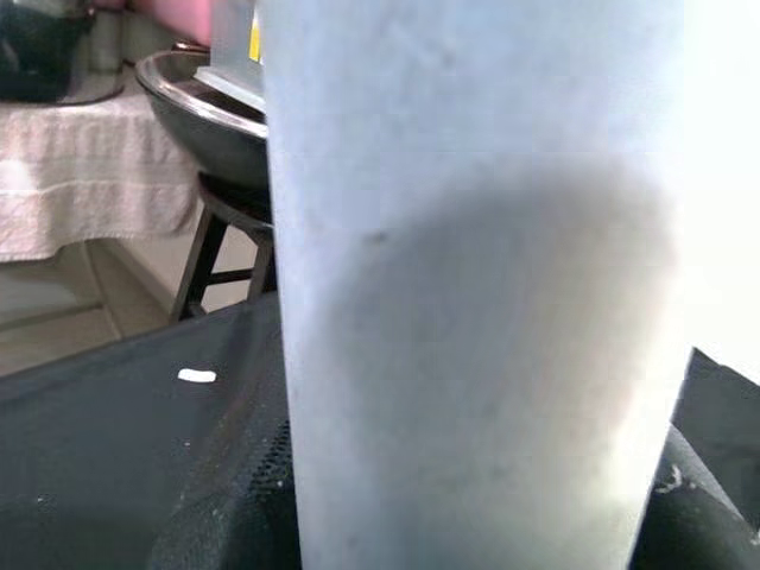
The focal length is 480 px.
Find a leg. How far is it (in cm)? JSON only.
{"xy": [476, 274], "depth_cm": 4.7}
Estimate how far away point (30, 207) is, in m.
0.617
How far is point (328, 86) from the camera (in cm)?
4.4
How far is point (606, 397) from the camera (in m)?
0.052
